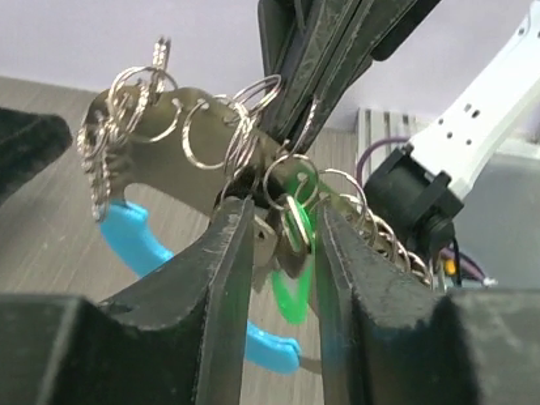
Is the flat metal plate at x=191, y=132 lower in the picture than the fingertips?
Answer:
No.
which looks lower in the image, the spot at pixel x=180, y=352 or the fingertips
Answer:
The spot at pixel x=180, y=352.
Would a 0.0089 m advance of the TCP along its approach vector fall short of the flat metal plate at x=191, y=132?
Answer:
Yes.
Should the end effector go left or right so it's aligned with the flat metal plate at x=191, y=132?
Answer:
left
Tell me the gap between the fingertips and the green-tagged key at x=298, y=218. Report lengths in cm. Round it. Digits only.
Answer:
1
